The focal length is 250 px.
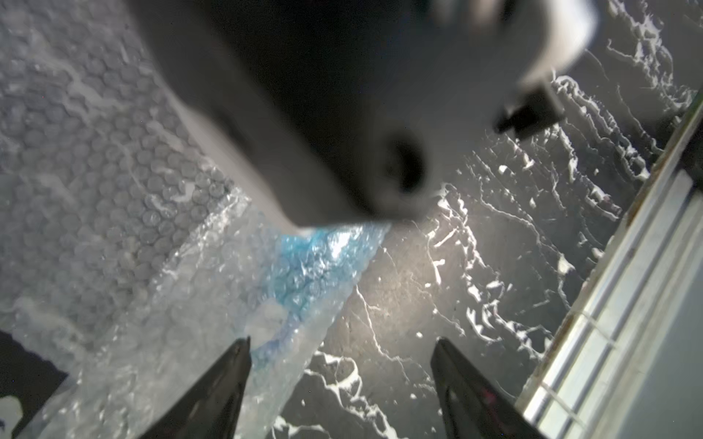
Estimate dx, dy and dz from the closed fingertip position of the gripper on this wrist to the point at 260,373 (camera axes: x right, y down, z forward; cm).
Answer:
(-5.7, 5.3, 7.6)

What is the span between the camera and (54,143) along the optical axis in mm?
158

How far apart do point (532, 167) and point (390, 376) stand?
0.717 feet

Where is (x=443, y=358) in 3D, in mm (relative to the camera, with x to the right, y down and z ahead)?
(36, 48, 87)

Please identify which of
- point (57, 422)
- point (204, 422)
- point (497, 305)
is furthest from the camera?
point (497, 305)

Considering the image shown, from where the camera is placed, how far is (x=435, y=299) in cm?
20.2

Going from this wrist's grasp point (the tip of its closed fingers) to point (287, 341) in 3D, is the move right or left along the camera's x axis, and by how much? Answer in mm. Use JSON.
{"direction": "left", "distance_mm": 40}

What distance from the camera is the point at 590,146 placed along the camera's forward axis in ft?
0.82

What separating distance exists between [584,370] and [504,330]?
0.09m

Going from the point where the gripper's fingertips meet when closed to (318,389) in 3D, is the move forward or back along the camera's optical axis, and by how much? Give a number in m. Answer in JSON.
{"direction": "forward", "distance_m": 0.083}

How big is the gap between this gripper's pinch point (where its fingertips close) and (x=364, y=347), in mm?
103

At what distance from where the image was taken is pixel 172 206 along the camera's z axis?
0.17 meters

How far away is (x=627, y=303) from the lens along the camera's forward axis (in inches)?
9.49

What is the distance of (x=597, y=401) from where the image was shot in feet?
0.74

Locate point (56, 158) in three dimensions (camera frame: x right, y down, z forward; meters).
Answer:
(-0.184, -0.034, 0.157)

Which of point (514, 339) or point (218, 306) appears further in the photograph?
point (514, 339)

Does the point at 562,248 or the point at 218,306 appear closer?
the point at 218,306

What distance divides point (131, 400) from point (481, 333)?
25.7 centimetres

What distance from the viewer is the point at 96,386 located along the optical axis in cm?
15.2

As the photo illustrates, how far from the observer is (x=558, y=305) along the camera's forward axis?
226 millimetres

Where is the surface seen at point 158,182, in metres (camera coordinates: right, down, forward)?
(-0.126, -0.020, 0.168)

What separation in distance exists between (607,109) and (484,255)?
21.3cm

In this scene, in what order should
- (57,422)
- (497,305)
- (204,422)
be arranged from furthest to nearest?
1. (497,305)
2. (57,422)
3. (204,422)

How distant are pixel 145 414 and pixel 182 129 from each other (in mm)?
177

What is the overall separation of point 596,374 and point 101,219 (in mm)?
420

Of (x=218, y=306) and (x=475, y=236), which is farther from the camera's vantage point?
(x=475, y=236)

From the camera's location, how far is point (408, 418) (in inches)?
7.45
